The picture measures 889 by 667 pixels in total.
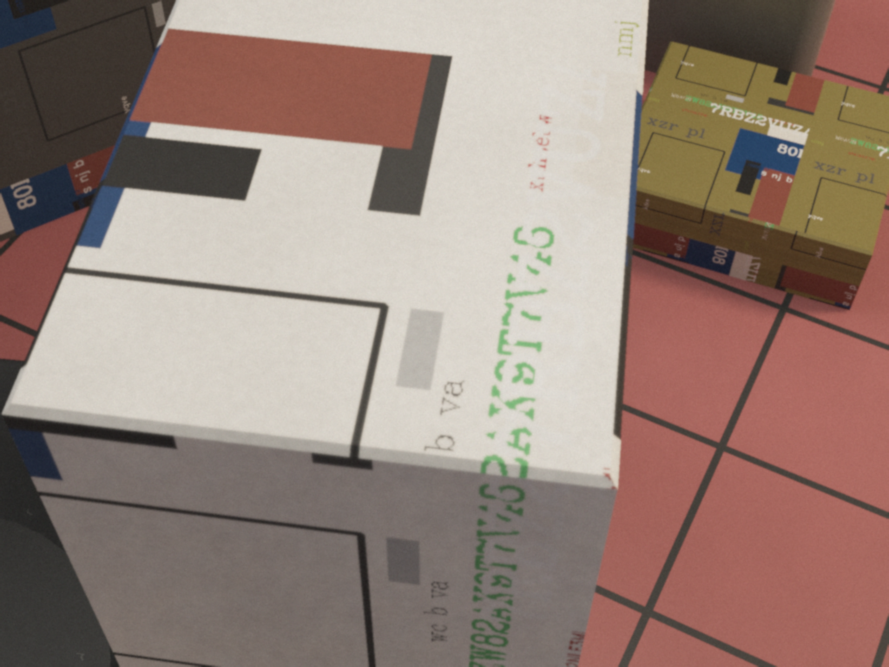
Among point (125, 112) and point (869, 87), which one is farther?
point (869, 87)

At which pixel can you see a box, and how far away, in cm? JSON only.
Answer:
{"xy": [761, 174], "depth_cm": 39.5}

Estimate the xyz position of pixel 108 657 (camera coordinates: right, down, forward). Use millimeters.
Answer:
(-84, 81, 321)

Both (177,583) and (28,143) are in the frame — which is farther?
(28,143)

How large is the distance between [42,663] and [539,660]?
8.49 inches

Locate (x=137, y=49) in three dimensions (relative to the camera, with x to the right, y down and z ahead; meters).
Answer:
(-0.093, -0.086, 0.387)

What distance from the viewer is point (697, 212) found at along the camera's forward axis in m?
0.389

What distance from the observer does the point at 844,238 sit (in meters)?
0.379

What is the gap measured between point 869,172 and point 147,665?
1.000ft

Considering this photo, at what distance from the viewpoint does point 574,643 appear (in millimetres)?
136

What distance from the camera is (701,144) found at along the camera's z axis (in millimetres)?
402

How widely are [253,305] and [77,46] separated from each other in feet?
0.917

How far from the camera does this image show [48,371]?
11.7cm

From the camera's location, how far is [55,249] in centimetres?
40.9

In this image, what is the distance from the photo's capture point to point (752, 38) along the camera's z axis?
1.436 ft

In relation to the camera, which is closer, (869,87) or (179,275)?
(179,275)

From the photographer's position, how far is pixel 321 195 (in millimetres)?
131
